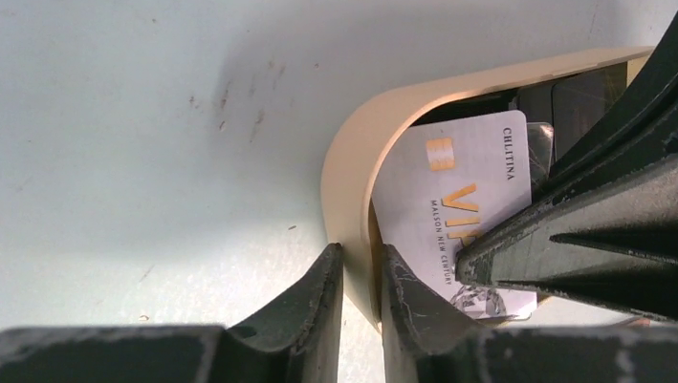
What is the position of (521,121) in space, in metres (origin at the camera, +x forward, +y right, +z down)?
(0.133, 0.061, -0.023)

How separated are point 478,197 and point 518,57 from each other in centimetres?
9.0

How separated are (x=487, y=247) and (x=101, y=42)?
0.135 metres

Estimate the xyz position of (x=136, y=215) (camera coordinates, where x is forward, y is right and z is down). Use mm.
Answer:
(138, -66, 8)

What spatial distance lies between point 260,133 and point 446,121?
0.065 meters

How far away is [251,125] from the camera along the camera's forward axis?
0.146 m

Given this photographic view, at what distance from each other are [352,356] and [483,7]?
17.0 centimetres

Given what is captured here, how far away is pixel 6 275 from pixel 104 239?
2.7cm

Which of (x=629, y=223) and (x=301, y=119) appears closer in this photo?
(x=629, y=223)

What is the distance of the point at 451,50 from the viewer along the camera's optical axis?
173 mm

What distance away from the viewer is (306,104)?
15.3cm

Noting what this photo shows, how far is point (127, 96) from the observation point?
0.129 m

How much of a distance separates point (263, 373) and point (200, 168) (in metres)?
0.107

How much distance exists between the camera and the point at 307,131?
0.510ft

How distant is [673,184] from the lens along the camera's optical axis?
0.111 m

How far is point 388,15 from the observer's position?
15.7 centimetres

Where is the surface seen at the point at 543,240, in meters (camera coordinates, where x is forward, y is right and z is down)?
(0.130, 0.067, 0.016)

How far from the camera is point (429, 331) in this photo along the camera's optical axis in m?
0.071

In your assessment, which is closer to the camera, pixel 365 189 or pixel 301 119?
pixel 365 189

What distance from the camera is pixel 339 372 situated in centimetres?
19.5

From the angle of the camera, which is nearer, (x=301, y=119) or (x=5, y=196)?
(x=5, y=196)
